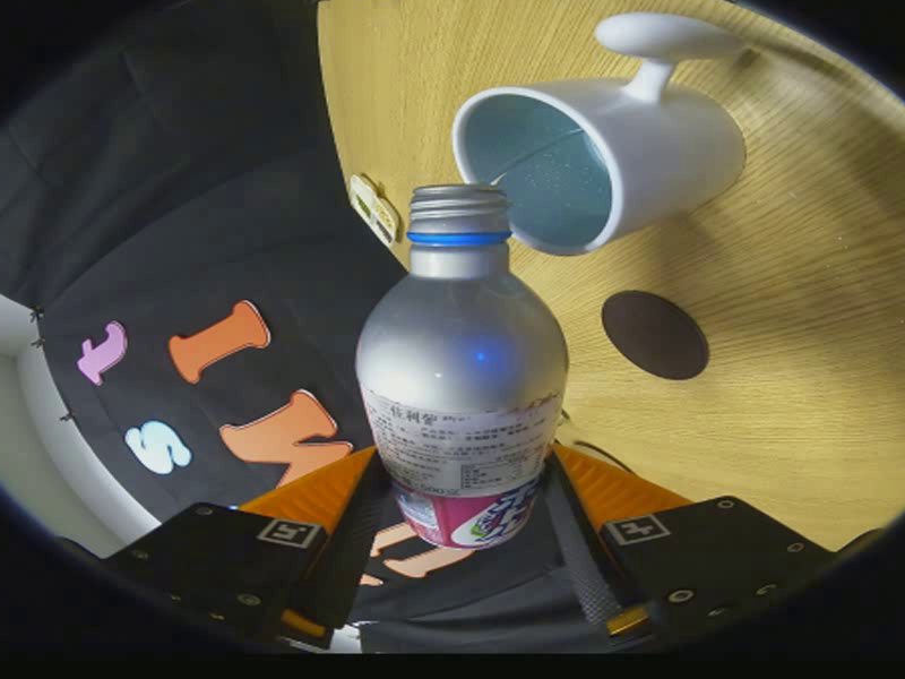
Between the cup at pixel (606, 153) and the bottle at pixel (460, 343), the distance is 6.3 centimetres.
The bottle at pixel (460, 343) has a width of 5.9 centimetres.
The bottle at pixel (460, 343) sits 8.9 centimetres from the camera.
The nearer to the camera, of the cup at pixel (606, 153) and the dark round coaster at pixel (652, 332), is the cup.
